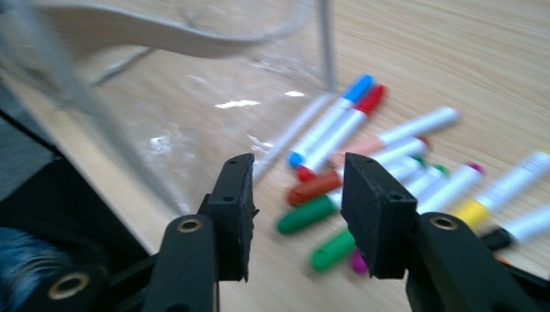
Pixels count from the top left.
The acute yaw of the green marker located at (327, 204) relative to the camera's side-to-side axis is 24 deg.
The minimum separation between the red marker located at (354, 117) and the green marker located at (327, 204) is 0.9 inches.
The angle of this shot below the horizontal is 55 deg.
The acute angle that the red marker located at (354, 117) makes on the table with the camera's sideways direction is 48 deg.
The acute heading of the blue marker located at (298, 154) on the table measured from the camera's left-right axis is 50 deg.
